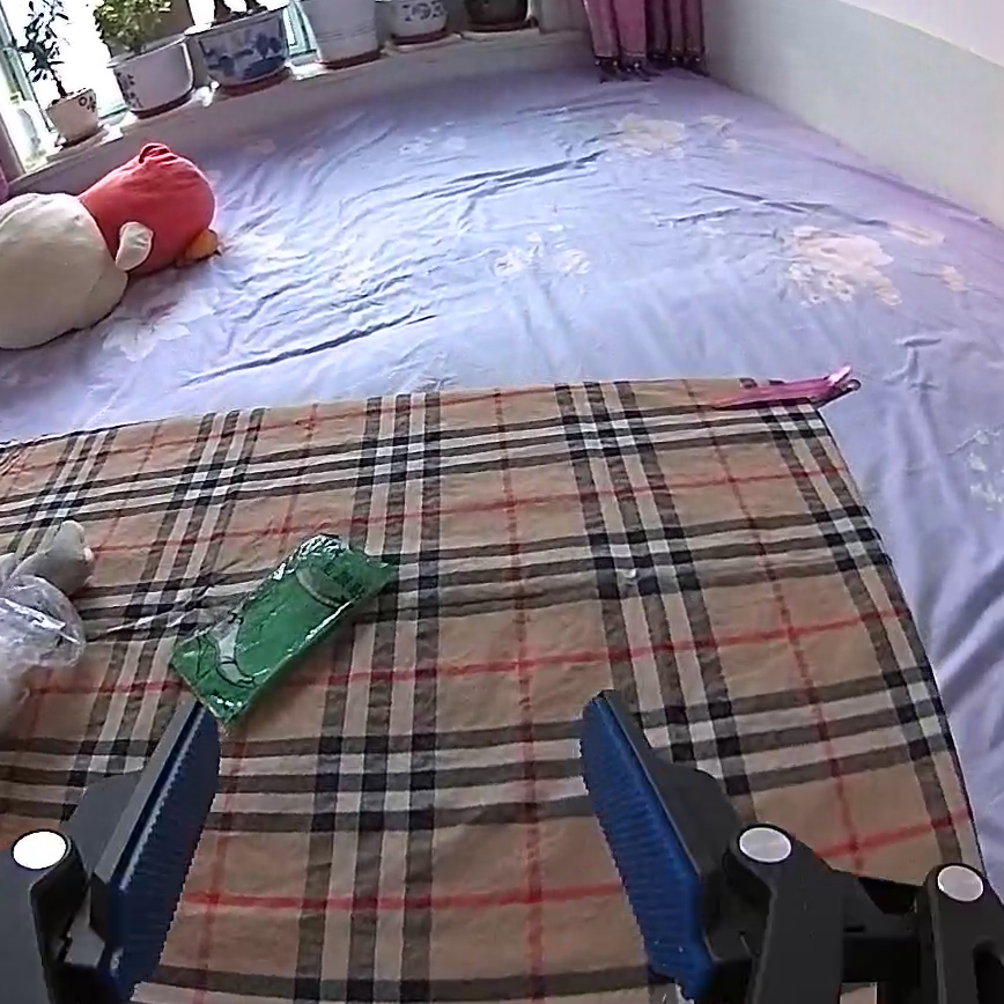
**Turn the photo upside down with a half-turn. Is the grey wad then to the left or right of the green wrapper? Answer in JSON.**
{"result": "right"}

**If this photo were cut into a left photo and a right photo, which one, left or right, would the green wrapper mostly be missing from? Answer in JSON.**
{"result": "right"}

